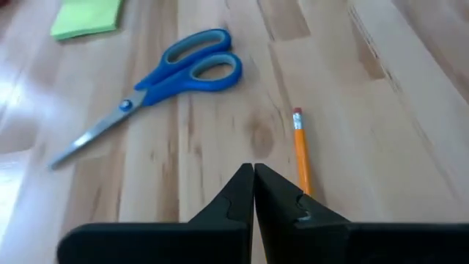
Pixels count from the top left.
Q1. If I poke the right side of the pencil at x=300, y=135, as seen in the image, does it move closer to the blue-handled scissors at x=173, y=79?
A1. Yes.

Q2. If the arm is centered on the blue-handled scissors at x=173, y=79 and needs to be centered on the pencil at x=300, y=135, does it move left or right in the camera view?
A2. Right.

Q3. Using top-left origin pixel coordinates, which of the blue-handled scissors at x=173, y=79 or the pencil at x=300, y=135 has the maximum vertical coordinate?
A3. The pencil.

